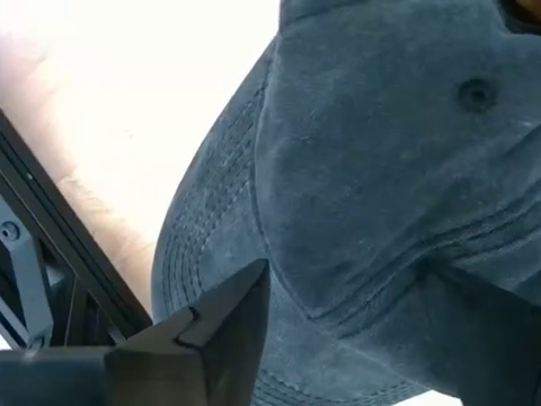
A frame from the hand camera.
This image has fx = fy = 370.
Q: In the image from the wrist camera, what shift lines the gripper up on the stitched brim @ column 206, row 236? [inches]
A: Left 1.8 inches, up 0.2 inches.
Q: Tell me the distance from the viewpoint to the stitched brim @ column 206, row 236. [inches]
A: 4.8 inches.
